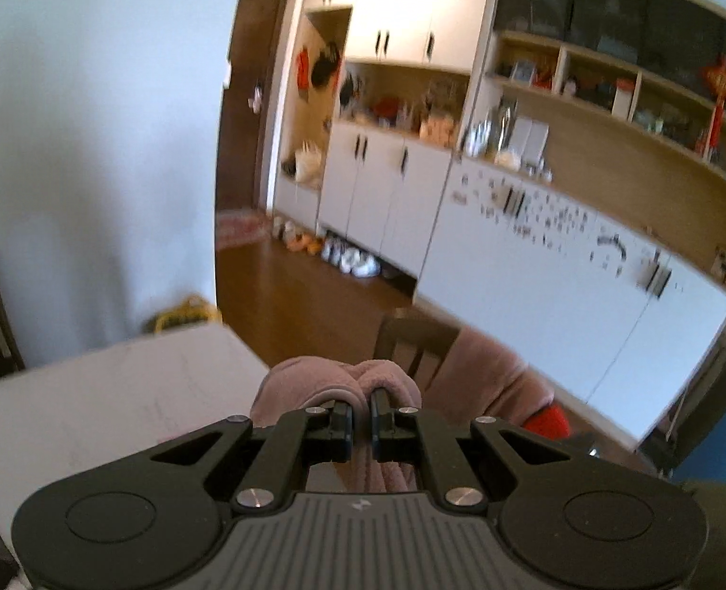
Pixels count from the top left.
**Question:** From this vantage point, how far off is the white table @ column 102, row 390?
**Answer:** 400 millimeters

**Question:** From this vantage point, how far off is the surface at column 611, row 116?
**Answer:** 1184 millimeters

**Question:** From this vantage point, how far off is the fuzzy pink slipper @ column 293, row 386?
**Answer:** 129 millimeters

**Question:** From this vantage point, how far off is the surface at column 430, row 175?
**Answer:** 1866 millimeters

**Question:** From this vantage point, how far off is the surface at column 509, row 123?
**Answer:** 1689 millimeters

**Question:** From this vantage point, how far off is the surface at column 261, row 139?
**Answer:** 2710 millimeters

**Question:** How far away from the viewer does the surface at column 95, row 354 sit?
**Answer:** 448 millimeters

